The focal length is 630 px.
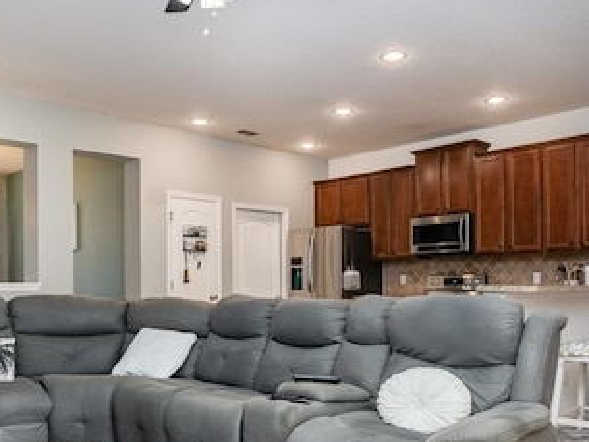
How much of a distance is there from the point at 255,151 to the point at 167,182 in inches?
52.8

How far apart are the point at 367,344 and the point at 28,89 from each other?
13.4 ft

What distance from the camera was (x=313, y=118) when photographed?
6.56 metres

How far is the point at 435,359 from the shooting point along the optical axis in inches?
114

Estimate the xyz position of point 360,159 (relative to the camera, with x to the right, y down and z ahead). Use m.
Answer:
(0.88, -0.79, 8.41)

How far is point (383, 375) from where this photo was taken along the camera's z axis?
3085 millimetres

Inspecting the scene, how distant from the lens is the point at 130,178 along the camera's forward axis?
6.90 metres

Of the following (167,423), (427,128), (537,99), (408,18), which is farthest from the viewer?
(427,128)

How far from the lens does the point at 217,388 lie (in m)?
3.60

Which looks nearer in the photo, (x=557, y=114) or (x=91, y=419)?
(x=91, y=419)

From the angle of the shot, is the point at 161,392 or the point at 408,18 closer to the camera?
the point at 161,392

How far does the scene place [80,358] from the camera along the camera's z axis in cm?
452

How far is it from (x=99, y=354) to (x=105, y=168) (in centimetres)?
414

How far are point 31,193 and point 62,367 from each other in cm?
223

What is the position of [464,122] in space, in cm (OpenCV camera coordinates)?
(181, -102, 677)

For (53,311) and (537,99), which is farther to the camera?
(537,99)

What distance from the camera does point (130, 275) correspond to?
683 centimetres

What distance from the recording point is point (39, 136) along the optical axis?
6.08 metres

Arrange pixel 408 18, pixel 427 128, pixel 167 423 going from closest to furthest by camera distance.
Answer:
1. pixel 167 423
2. pixel 408 18
3. pixel 427 128

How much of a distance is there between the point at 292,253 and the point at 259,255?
456 mm

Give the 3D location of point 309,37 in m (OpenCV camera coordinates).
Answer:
(0.11, -1.25, 4.50)

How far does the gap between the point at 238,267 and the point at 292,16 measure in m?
3.84

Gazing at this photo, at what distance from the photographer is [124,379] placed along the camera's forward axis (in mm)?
3993
